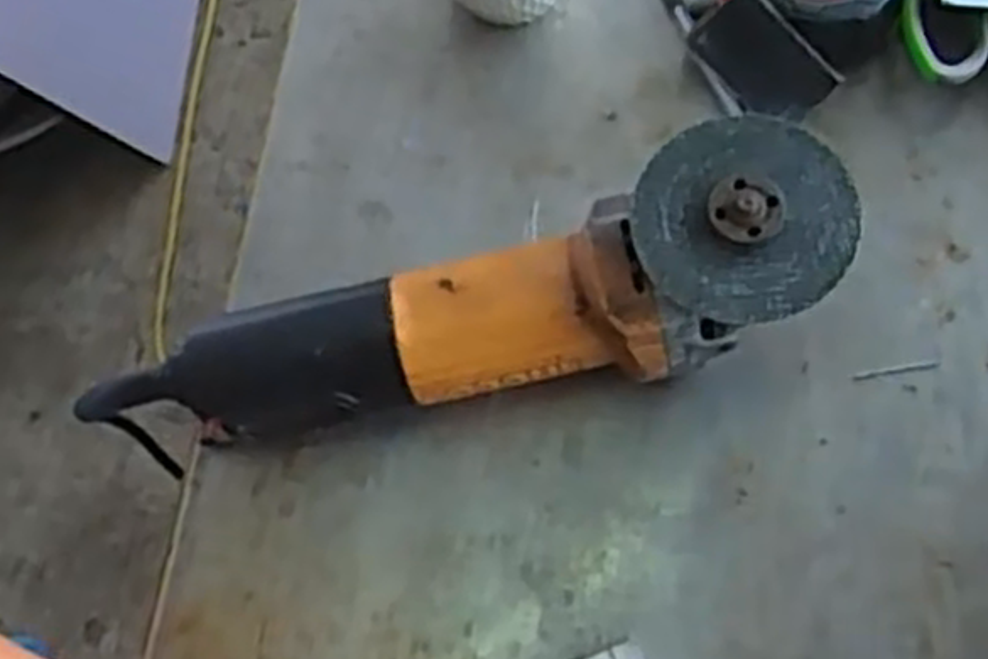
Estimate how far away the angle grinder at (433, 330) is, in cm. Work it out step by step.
Endpoints: (161, 463), (853, 181)
True size ≈ 31.9 cm
Size in the image = √((853 - 161)² + (463 - 181)²) = 747 px
Focal length ≈ 1230 px
Depth = focal length · true size / size in the image = 1230 · 31.9 / 747 = 52.5 cm
